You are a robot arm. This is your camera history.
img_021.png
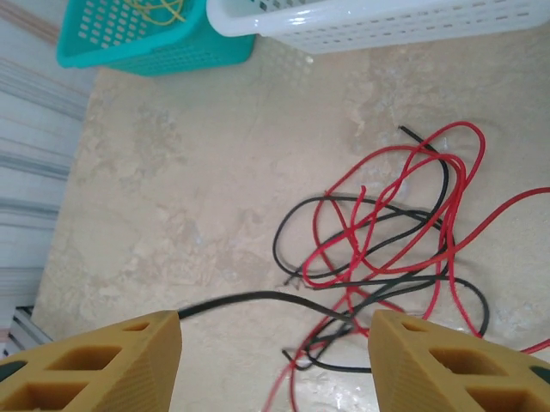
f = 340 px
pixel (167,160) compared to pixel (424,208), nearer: Pixel (424,208)
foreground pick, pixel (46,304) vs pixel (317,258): Pixel (317,258)
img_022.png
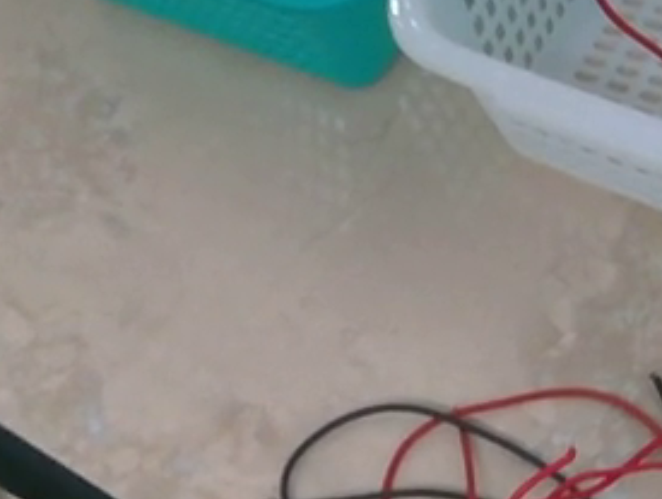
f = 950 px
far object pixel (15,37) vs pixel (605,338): Pixel (15,37)
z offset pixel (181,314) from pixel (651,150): 5.0 inches
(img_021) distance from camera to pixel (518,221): 8.7 inches
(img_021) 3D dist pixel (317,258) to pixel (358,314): 2.2 inches
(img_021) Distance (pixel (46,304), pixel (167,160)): 13.1 inches
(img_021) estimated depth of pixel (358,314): 10.5 inches
